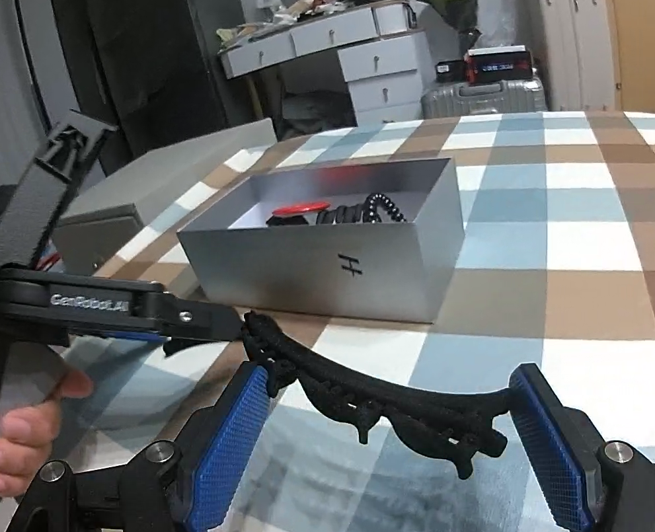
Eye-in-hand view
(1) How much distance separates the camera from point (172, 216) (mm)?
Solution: Roughly 534 millimetres.
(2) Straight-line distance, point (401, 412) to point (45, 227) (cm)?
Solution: 16.6 centimetres
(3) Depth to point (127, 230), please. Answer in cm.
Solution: The camera is 54.7 centimetres from point (127, 230).
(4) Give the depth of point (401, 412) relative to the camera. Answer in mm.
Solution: Roughly 108 millimetres.
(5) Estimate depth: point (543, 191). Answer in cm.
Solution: 31.4 centimetres, roughly.
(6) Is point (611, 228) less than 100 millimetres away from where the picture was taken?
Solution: No.
